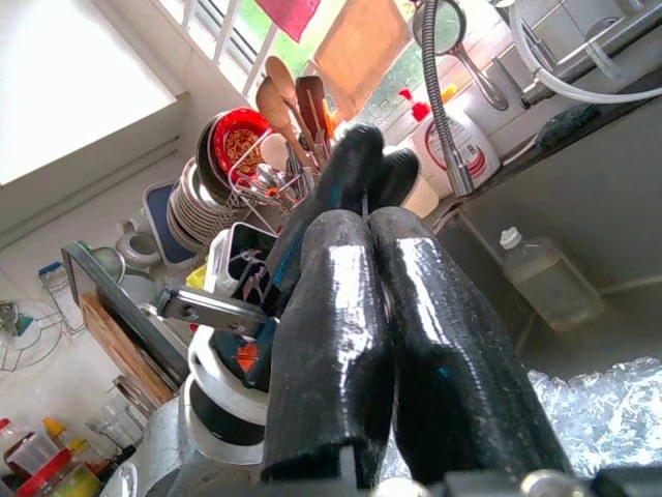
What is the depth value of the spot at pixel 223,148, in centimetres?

81.2cm

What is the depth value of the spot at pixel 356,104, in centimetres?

73.8cm

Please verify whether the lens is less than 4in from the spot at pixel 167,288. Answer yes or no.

no

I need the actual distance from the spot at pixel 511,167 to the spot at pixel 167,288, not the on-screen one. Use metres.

0.537m

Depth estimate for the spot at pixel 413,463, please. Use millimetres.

61mm

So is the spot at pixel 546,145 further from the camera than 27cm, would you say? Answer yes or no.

yes

